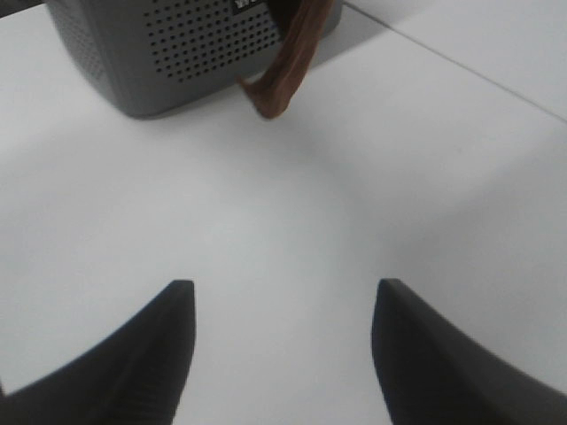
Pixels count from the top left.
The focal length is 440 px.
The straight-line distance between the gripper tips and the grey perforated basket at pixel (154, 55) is 13.2 in.
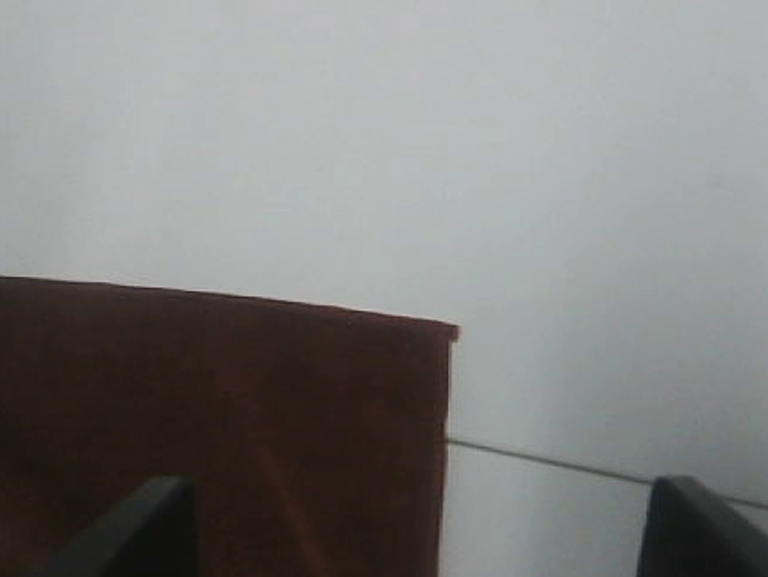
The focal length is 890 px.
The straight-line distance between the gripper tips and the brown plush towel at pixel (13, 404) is 8.3 in.
